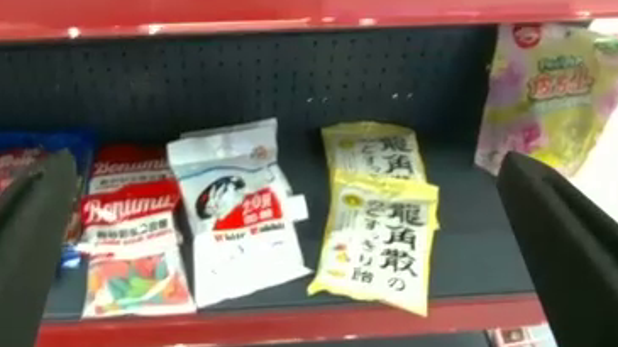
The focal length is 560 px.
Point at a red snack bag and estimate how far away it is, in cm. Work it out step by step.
Pixel: (136, 281)
Edges: (135, 186), (138, 314)
Span in the image = √((138 - 135)² + (314 - 186)²) = 128 px
Real span ≈ 16.1 cm
Depth = focal length × real span / span in the image = 560 × 16.1 / 128 = 70.4 cm
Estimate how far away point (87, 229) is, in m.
0.676
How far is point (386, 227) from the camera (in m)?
0.682
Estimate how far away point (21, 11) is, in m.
0.329
